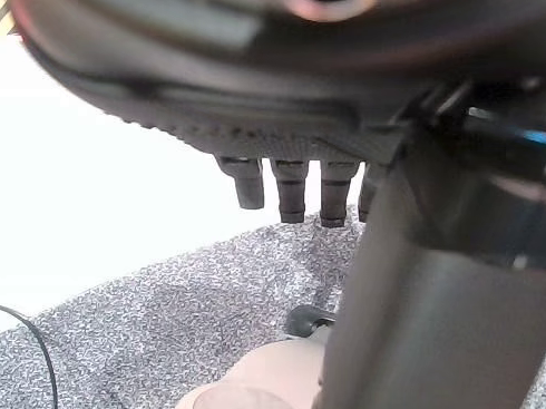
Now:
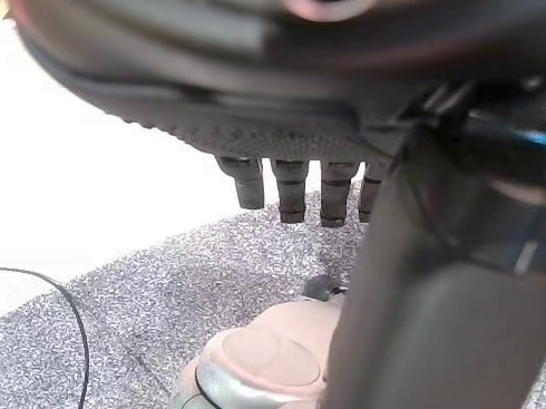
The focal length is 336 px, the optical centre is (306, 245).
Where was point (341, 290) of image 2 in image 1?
[325, 320]
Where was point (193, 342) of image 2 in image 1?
[169, 379]
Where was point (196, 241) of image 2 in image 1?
[173, 271]
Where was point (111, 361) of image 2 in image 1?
[82, 401]
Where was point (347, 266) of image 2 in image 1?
[331, 296]
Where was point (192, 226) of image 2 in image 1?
[169, 256]
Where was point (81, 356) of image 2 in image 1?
[50, 396]
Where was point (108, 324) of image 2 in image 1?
[78, 362]
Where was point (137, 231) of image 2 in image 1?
[111, 261]
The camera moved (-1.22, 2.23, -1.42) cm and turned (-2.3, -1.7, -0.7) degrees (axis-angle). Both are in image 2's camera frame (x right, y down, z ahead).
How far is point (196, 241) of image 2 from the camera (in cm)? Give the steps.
Match in image 1: (173, 271)
Lens distortion: small
Corrected for the turn = (173, 271) rotated by (2.3, 1.7, 0.7) degrees = (184, 256)
Shift in y = 256 - 241 = 15 px
Pixels from centre = 256 - 245 = 11 px
Depth = (focal length · move down - pixels from centre · move ahead) / shift = (336 · 2.23 - 11 · (-1.42)) / 15 = (749.28 - (-15.62)) / 15 = 764.9 / 15 = 51.0 cm
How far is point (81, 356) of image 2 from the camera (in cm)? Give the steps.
Match in image 1: (50, 396)
Lens distortion: small
Corrected for the turn = (50, 396) rotated by (2.3, 1.7, 0.7) degrees = (68, 374)
Shift in y = 374 - 356 = 18 px
Pixels from centre = 374 - 245 = 129 px
Depth = (focal length · move down - pixels from centre · move ahead) / shift = (336 · 2.23 - 129 · (-1.42)) / 18 = (749.28 - (-183.18)) / 18 = 932.46 / 18 = 51.8 cm
